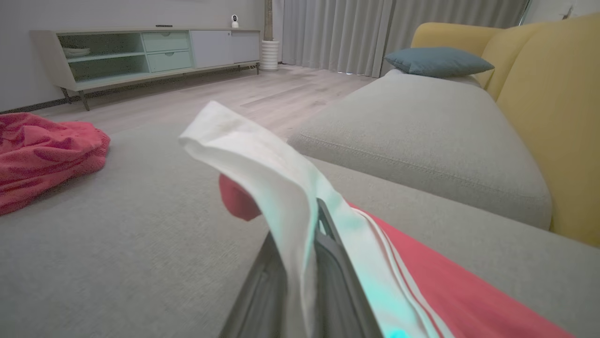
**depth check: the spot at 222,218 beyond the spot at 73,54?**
no

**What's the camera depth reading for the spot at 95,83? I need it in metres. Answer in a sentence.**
Looking through the camera, the spot at 95,83 is about 1.57 metres away.

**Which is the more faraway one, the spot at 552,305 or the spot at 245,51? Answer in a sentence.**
Of the pair the spot at 552,305 and the spot at 245,51, the one farther out is the spot at 245,51.

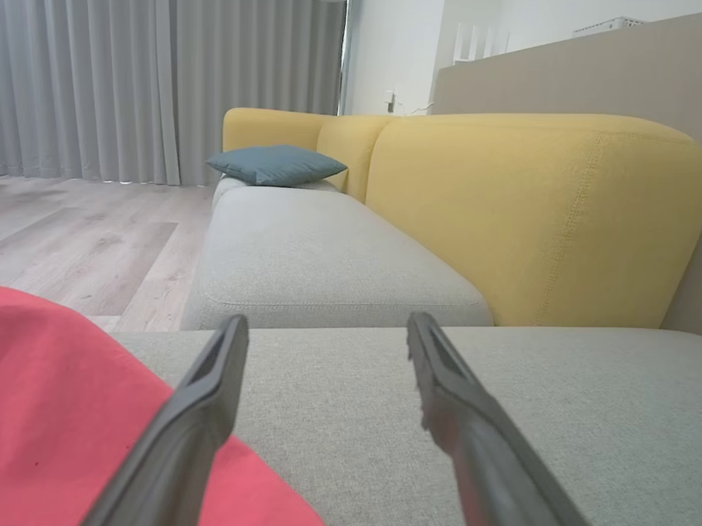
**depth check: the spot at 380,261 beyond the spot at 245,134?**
no

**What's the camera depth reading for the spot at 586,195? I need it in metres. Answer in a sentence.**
Looking through the camera, the spot at 586,195 is about 0.67 metres away.

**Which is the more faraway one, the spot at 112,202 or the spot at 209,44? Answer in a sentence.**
Of the pair the spot at 112,202 and the spot at 209,44, the one farther out is the spot at 209,44.

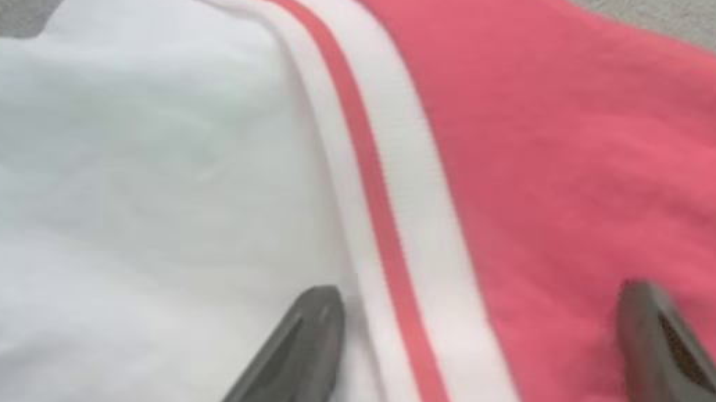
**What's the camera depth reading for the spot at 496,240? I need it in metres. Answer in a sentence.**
Looking through the camera, the spot at 496,240 is about 0.10 metres away.

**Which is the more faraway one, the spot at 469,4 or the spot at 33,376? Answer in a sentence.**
Of the pair the spot at 469,4 and the spot at 33,376, the one farther out is the spot at 469,4.

